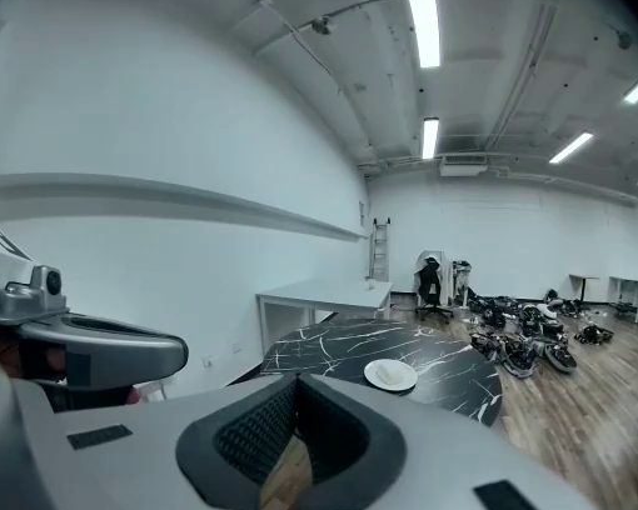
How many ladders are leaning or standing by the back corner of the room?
Just one
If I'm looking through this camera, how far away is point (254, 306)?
The depth is 1.48 m.
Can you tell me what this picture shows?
It shows a large white-walled room seen past grey robot or gripper parts, with a dark marble-patterned table holding a pale plate, a white table behind it, and a jumble of equipment spread over the floor on the right.
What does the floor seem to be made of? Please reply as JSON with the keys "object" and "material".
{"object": "floor", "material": "wood or wood-look planks"}
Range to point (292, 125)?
The camera is 1.86 m from point (292, 125).
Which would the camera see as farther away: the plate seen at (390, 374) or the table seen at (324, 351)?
The table, it's more distant.
